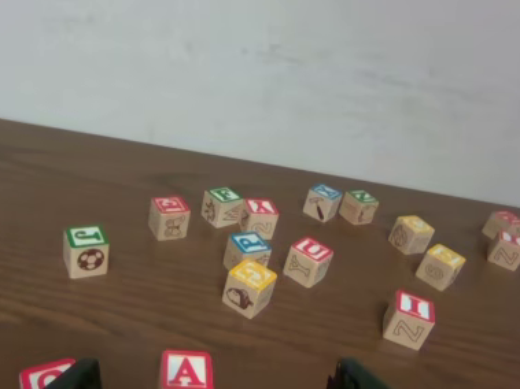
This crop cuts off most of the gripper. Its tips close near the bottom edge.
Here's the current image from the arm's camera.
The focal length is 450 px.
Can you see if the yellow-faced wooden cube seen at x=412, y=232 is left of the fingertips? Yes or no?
No

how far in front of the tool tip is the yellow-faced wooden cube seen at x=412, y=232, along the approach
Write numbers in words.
Thirty-five centimetres

